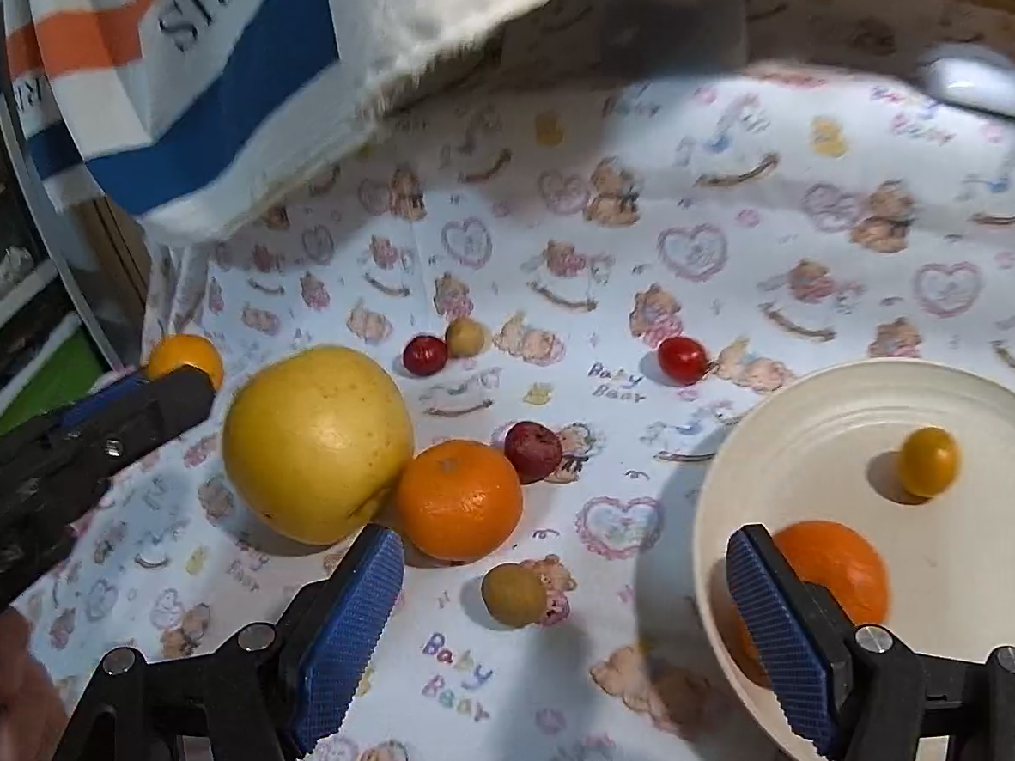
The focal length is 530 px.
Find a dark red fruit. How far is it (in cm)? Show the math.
Location: (534, 450)
Edge pixels: (519, 422), (550, 475)
Apparent size = √((550 - 519)² + (475 - 422)²) = 61 px
True size ≈ 2.7 cm
Depth = focal length × true size / apparent size = 530 × 2.7 / 61 = 23.5 cm
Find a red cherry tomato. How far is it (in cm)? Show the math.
Location: (683, 360)
Edge pixels: (674, 335), (692, 384)
Apparent size = √((692 - 674)² + (384 - 335)²) = 52 px
True size ≈ 2.6 cm
Depth = focal length × true size / apparent size = 530 × 2.6 / 52 = 26.5 cm
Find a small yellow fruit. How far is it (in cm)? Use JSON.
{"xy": [929, 460], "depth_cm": 17.1}
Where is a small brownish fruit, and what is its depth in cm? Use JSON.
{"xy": [513, 593], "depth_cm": 17.6}
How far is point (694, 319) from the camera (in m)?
0.277
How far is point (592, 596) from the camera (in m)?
0.190
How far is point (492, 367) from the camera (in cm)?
31.2
